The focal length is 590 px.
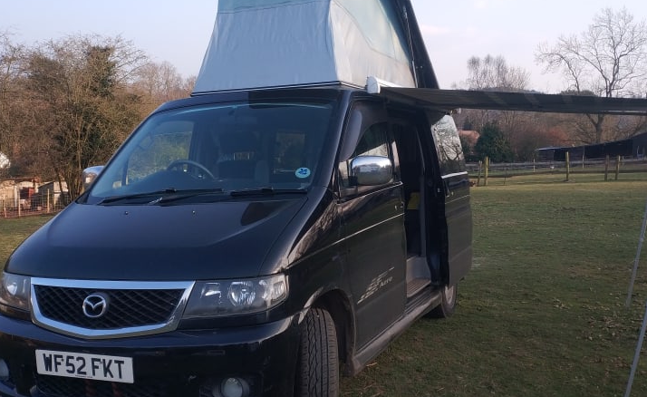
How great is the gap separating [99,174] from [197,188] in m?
0.97

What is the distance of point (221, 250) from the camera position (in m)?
2.83

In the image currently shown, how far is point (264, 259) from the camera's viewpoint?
2.82 metres

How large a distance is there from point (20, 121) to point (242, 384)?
21.2m

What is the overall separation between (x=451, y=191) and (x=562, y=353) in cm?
180

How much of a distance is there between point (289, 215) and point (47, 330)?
130cm

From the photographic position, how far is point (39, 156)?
2372cm

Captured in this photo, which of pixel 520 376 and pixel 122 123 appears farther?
pixel 122 123

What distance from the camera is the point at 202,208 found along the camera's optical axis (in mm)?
3280

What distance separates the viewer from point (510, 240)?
11.4m

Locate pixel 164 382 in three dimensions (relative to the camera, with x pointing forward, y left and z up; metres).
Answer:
(2.67, 0.72, -0.83)

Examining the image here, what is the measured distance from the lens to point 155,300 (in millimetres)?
2714

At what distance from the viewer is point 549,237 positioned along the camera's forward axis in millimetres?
11586

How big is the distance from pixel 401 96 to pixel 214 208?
2.11 m

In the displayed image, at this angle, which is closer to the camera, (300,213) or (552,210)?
(300,213)

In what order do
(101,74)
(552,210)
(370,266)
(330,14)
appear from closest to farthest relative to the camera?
1. (370,266)
2. (330,14)
3. (552,210)
4. (101,74)

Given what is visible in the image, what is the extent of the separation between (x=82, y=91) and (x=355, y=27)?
21636 millimetres

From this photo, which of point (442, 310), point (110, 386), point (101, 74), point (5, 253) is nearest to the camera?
point (110, 386)

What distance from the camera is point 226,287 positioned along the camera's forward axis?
8.96 feet

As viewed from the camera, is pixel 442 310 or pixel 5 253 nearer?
pixel 442 310

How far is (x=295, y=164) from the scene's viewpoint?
147 inches

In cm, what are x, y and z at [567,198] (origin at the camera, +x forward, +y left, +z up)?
(2013, -825, -2)

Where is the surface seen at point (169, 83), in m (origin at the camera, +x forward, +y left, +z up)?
(39.97, 10.32, 7.70)
